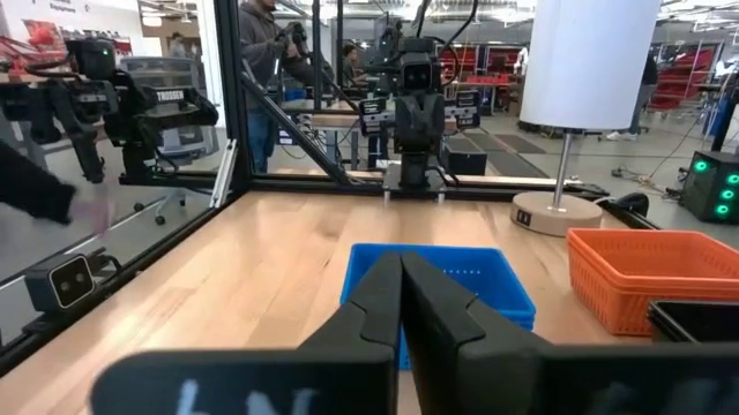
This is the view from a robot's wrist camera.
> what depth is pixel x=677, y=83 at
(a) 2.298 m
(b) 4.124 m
b
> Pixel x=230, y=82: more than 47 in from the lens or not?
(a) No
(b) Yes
a
